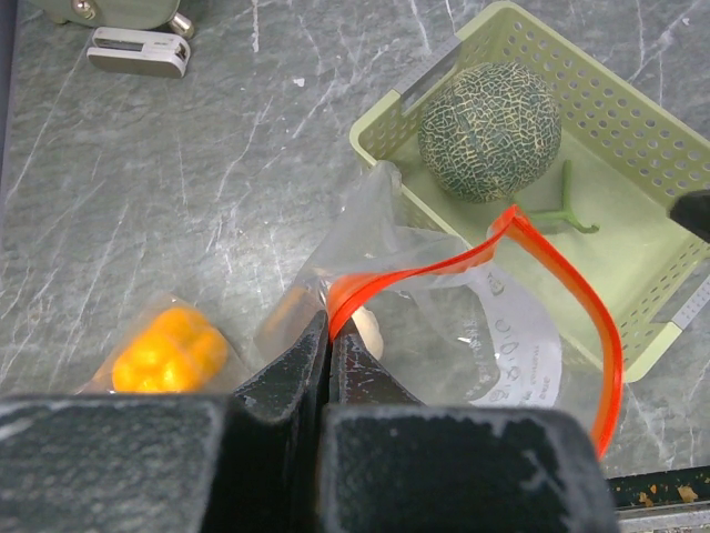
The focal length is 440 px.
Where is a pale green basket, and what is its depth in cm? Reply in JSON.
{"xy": [637, 158], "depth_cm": 40.7}
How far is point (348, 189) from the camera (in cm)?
44.3
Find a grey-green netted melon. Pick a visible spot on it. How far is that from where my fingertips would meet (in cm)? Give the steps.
Where the fingertips would meet: at (357, 324), depth ≈ 14.9 cm
Grey-green netted melon: at (492, 127), depth ≈ 32.2 cm
Forward = object depth - fingertip depth = 32.2 - 14.9 = 17.3 cm
Right of the fingertips ≈ 10.1 cm
Down from the fingertips ≈ -12.5 cm
Total distance = √(forward² + right² + down²) = √(17.3² + 10.1² + (-12.5)²) = 23.6 cm
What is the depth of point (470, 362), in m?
0.397
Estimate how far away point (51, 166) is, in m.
0.460
